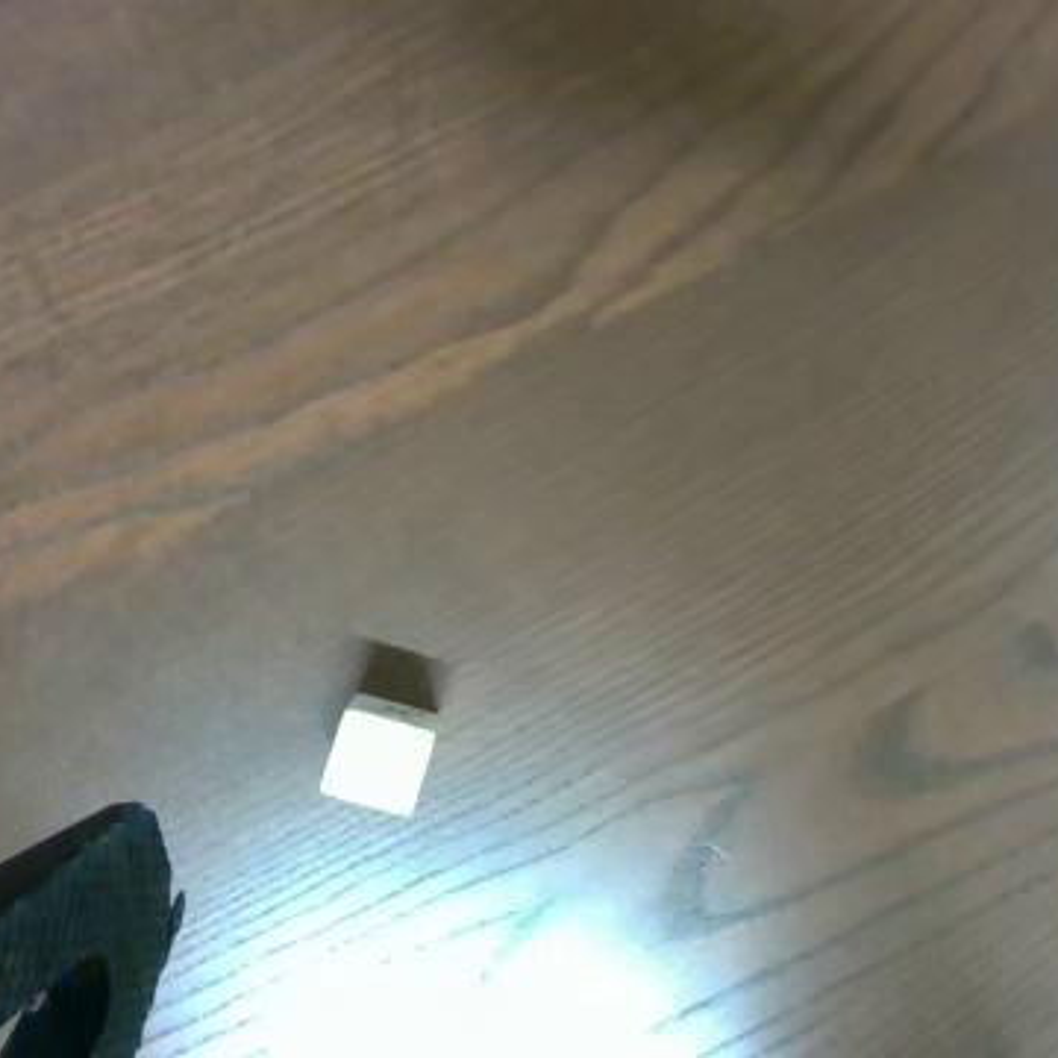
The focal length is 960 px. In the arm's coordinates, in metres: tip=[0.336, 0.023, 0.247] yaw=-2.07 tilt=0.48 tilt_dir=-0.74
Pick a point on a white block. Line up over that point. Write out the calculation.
White block: pixel (374, 765)
Spot straight below the gripper: (533, 645)
Offset right in the picture ≈ -0.053 m
Offset up in the picture ≈ -0.036 m
Picture right, in the arm's axes = (cos(yaw), sin(yaw)) = (cos(-2.07), sin(-2.07)) = (-0.479, -0.878)
Picture up, in the arm's axes = (-sin(yaw), cos(yaw)) = (0.878, -0.479)
Move = offset right × picture right + offset up × picture up = -0.053 × (-0.479, -0.878) + (-0.036) × (0.878, -0.479) = (-0.006, 0.064) m
Target = tip + move = (0.336, 0.023) + (-0.006, 0.064) = (0.330, 0.087) m
Distance to move = √((-0.006)² + 0.064²) = 0.064 m
Already lined up (within 0.02 m)? 0.064 ≥ 0.02, so no
